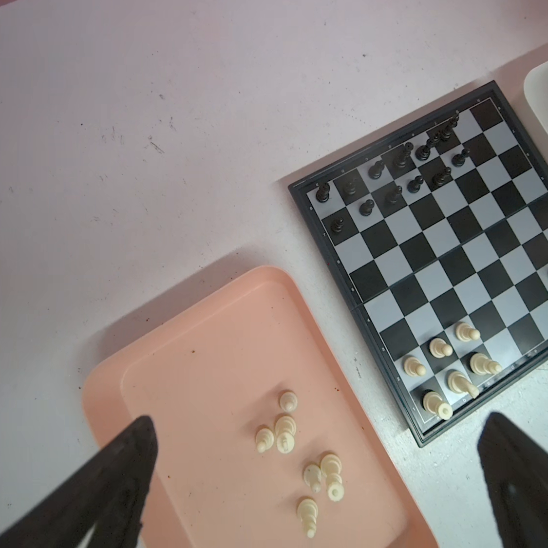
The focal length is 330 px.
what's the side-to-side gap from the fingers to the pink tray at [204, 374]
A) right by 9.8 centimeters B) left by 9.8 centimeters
B)
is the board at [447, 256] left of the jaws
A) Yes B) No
B)
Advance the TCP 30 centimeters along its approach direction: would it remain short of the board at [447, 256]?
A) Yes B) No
B)
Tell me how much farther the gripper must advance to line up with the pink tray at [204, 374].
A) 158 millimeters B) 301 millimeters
A)
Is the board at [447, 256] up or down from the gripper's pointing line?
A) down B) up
A)
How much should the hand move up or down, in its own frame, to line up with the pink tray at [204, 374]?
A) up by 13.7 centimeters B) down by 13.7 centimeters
B)
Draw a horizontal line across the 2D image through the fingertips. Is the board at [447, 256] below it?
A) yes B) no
B)
